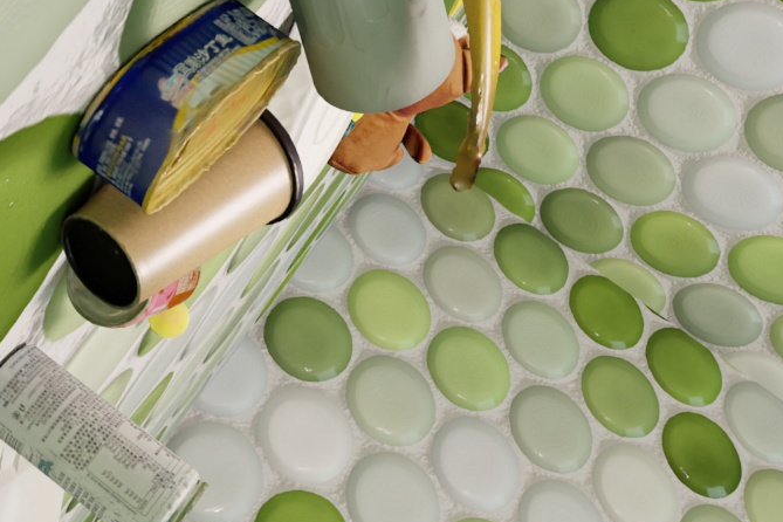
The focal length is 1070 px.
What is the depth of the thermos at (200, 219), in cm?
62.1
